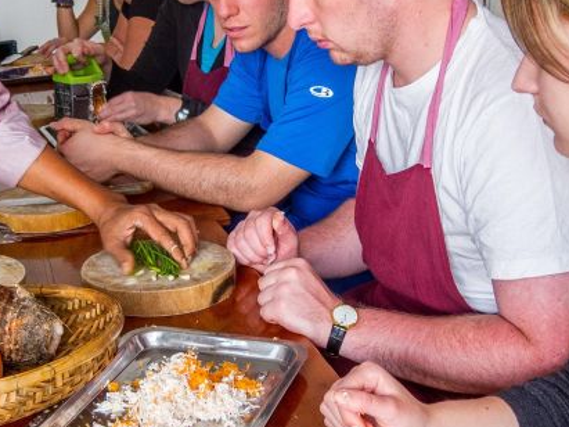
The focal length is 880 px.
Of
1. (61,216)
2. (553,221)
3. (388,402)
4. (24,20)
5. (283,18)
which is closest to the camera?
(388,402)

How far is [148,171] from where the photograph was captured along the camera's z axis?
2.59 m

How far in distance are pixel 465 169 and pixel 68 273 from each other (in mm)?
905

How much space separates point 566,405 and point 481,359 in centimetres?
24

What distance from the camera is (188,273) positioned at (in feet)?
6.02

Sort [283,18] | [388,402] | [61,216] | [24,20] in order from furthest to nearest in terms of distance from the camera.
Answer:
1. [24,20]
2. [283,18]
3. [61,216]
4. [388,402]

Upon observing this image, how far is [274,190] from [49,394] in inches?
48.9

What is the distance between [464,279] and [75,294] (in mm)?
812

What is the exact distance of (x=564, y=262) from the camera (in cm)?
161

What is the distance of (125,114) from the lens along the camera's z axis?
3.62 m

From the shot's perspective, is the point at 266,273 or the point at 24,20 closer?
the point at 266,273

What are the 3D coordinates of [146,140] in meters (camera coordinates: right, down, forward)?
(-0.48, -0.25, 3.08)

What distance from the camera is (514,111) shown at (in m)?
1.68

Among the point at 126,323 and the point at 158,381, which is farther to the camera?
the point at 126,323

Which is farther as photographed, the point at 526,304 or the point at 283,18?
the point at 283,18

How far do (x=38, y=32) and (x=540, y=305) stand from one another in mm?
6480

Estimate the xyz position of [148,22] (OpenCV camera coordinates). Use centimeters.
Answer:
(-76, -106, 494)

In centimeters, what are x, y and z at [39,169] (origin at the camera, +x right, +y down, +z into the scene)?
(-60, -11, 216)

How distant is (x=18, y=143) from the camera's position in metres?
2.17

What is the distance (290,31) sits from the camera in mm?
2704

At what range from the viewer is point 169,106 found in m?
3.77

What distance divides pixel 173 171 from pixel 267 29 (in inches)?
20.7

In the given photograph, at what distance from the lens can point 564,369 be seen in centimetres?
151
